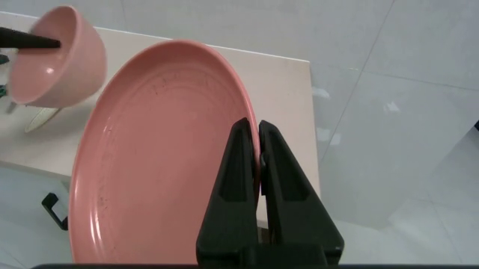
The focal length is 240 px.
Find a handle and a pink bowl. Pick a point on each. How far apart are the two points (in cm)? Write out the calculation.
Handle: pixel (50, 200), depth ≈ 42.7 cm
Pink bowl: pixel (67, 73), depth ≈ 29.4 cm
Difference across the image ≈ 22.7 cm
Depth difference = 42.7 - 29.4 = 13.3 cm
Distance = √(difference across the image² + depth difference²) = √(22.7² + 13.3²) = 26.3 cm
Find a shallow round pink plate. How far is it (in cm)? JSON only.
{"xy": [174, 101], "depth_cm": 16.9}
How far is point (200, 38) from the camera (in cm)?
79.1
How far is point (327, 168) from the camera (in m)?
1.071
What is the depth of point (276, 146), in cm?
10.3
